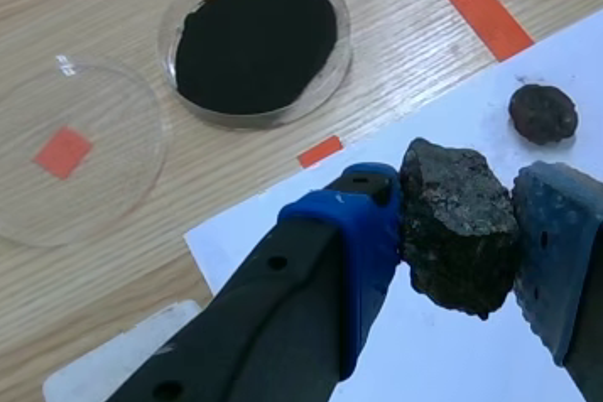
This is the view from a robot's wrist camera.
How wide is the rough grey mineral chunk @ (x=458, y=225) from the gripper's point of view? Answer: Probably around 1.0 inches.
